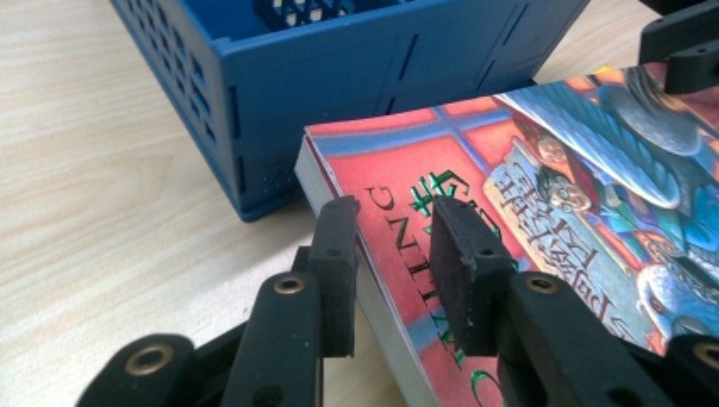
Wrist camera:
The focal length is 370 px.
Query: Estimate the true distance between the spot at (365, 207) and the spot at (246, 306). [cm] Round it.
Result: 9
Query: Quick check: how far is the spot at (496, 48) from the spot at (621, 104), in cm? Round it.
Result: 7
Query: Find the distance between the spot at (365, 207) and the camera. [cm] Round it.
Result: 10
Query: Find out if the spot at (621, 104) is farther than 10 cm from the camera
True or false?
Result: True.
